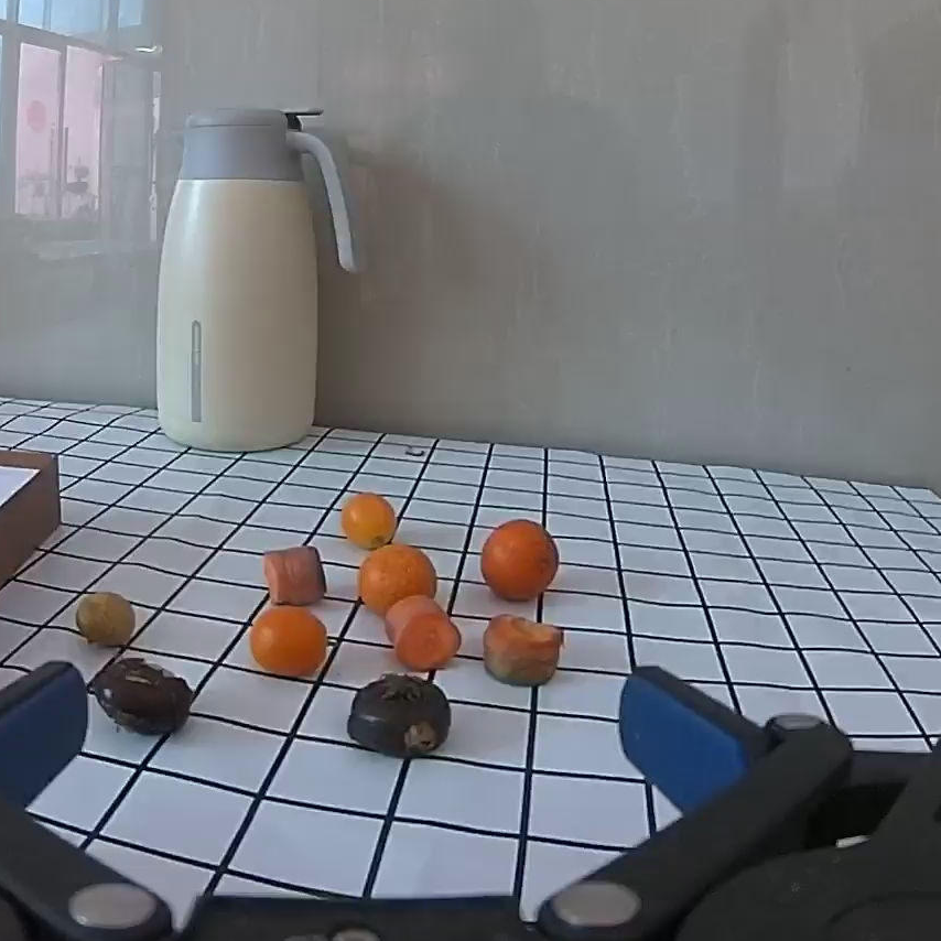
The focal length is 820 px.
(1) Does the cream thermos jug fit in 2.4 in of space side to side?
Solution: no
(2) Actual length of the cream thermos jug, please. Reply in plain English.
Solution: About 10.7 in.
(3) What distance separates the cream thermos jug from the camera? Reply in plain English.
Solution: Maybe 23.9 in.
